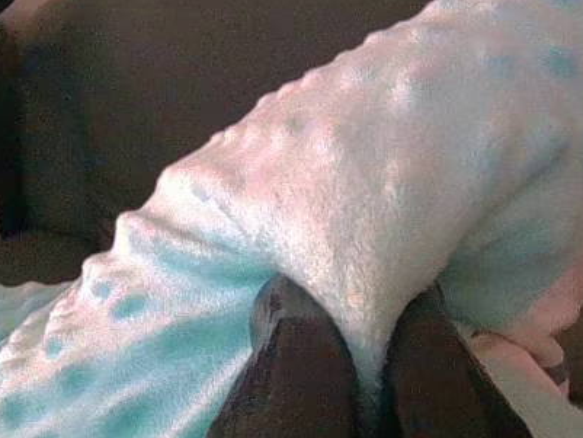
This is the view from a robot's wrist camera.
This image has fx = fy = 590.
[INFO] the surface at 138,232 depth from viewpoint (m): 0.13
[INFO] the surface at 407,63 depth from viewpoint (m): 0.12
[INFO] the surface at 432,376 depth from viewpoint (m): 0.07
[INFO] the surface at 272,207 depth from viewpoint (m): 0.10
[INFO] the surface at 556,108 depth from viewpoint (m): 0.11
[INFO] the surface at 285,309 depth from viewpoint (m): 0.08
